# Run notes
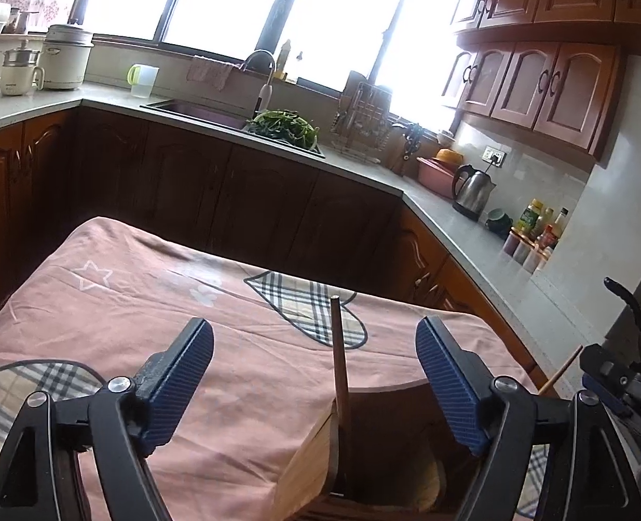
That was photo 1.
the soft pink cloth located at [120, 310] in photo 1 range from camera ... 32.3 cm.
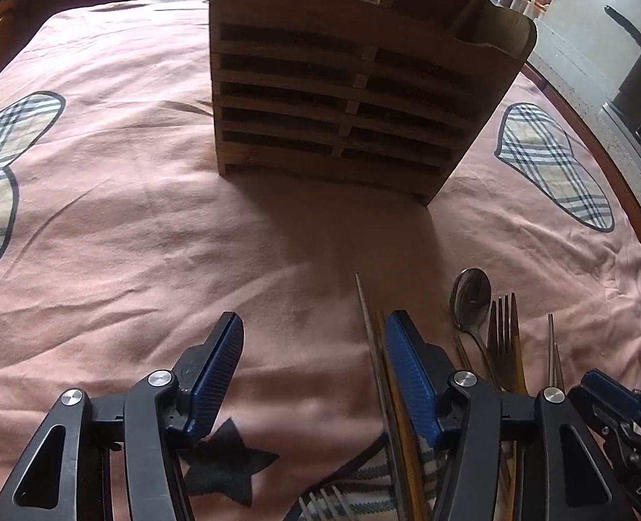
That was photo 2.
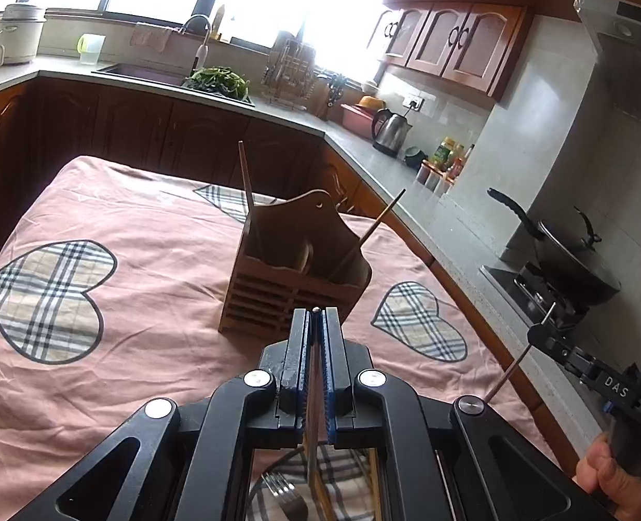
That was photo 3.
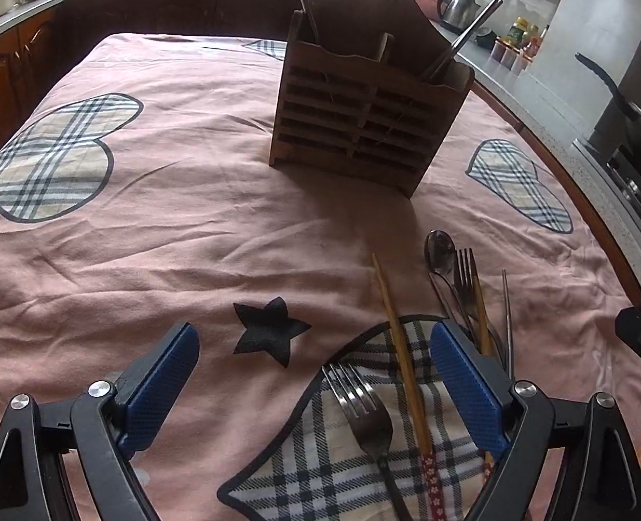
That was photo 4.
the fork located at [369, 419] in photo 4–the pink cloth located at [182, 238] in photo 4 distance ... 16.3 cm.
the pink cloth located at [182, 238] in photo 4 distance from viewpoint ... 20.2 cm.
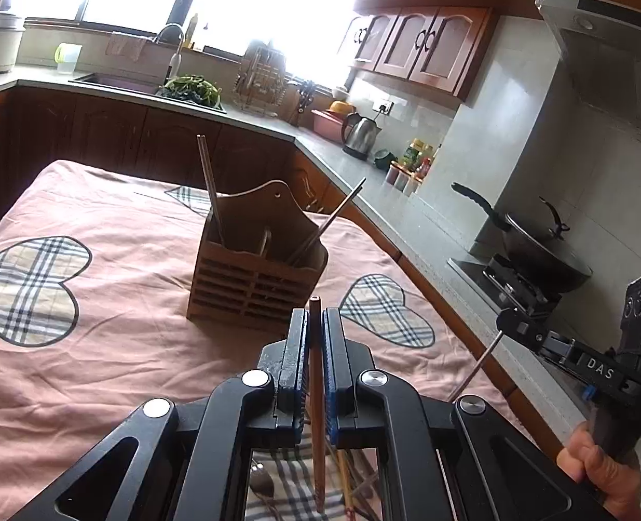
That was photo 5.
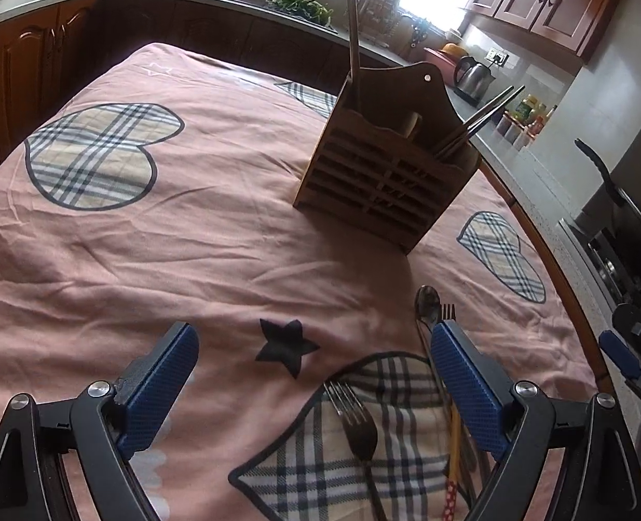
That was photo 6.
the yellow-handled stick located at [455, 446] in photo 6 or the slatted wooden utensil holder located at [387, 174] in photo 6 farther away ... The slatted wooden utensil holder.
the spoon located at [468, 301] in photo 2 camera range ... 16.3 cm.
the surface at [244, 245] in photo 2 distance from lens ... 16.3 cm.
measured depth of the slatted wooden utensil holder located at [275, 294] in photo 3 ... 35.0 cm.
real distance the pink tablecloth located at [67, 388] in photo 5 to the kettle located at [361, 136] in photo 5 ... 166.8 cm.
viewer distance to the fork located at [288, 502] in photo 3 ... 23.0 cm.
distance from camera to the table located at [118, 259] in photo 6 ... 19.7 cm.
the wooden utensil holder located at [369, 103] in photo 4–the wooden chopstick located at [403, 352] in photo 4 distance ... 18.3 cm.
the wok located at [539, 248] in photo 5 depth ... 64.3 cm.
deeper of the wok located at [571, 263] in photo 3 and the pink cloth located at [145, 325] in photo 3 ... The wok.
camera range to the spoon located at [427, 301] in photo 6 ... 29.1 cm.
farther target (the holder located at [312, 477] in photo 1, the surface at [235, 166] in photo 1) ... The surface at [235, 166] in photo 1.
